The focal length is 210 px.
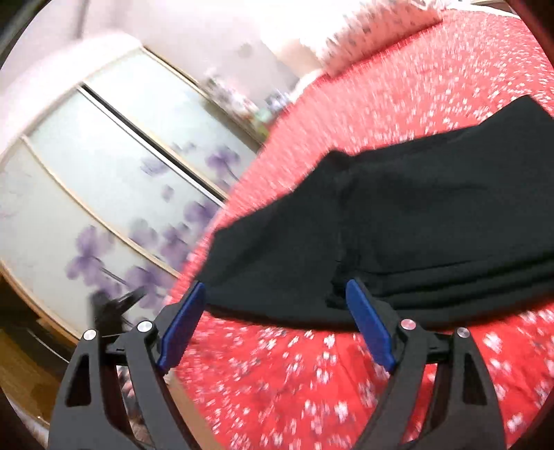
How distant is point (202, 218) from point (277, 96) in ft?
4.19

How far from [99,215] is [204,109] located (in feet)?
4.77

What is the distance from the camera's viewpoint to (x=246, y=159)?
212.9cm

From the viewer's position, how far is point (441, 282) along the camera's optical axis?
0.12 m

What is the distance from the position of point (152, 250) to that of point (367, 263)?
159.8 cm

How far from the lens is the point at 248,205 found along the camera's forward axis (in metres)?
0.59

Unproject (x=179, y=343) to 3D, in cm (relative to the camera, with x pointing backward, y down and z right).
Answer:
(-7.6, 5.2, -4.2)

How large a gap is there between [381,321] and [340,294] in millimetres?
119

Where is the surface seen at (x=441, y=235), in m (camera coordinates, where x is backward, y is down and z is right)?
(-0.143, 0.010, 0.141)

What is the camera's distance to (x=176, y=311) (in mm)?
86

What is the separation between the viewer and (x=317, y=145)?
0.51m

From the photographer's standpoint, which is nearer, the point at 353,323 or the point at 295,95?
the point at 353,323

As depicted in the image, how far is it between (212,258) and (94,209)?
1374mm

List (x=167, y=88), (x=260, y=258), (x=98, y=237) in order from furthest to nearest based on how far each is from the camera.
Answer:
(x=167, y=88)
(x=98, y=237)
(x=260, y=258)

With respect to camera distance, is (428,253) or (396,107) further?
(396,107)

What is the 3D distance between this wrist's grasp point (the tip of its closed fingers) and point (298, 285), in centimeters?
11.9

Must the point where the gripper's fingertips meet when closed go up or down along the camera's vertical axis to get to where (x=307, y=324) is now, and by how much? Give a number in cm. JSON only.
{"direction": "down", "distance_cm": 6.2}

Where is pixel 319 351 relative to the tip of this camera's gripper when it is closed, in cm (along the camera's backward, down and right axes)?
(-3.0, 7.4, 3.6)

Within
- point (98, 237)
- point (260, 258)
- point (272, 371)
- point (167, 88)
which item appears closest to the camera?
point (272, 371)

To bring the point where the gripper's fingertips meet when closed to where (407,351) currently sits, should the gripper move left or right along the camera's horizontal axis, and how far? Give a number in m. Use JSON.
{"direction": "right", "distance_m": 0.046}

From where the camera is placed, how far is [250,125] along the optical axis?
196.9 centimetres

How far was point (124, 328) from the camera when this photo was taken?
0.24m

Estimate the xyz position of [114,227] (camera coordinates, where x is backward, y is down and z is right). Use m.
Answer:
(-1.229, 0.024, -1.186)

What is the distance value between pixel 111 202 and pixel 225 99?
139.4 cm

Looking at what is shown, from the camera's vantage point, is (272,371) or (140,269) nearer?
(272,371)

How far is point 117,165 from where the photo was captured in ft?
4.27

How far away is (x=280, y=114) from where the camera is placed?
1567 millimetres
